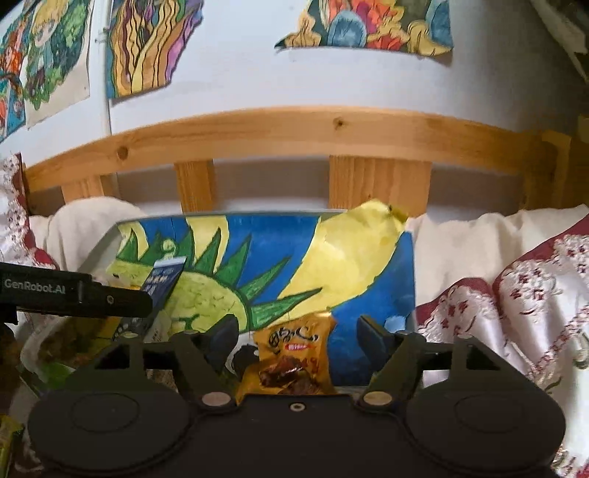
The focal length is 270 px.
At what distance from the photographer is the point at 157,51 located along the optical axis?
28.7 centimetres

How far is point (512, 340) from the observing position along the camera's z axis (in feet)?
0.455

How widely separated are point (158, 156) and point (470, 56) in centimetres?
44.2

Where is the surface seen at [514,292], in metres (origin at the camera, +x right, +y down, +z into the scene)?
(0.153, 0.028, 0.150)

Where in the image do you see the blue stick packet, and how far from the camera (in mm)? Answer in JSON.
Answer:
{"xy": [165, 286], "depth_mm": 254}

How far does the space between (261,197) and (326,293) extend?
0.509 ft

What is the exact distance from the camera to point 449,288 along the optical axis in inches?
7.24

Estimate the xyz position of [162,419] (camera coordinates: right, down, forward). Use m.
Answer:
(-0.028, 0.034, 0.044)

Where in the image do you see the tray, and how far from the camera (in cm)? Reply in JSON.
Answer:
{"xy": [99, 250], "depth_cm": 29.1}

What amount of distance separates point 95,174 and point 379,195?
0.402m

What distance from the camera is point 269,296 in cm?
24.0

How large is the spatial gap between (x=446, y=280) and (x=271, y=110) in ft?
0.789

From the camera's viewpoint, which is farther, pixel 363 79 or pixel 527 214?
pixel 363 79

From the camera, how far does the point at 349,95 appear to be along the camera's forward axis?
308mm

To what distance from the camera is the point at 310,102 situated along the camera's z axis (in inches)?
12.52

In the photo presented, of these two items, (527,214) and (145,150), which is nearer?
(527,214)

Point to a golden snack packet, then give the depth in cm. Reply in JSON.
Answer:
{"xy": [294, 353], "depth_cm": 17.3}

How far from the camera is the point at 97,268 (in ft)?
0.933

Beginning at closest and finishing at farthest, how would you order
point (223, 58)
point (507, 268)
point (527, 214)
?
point (507, 268), point (527, 214), point (223, 58)

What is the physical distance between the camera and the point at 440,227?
0.246 metres
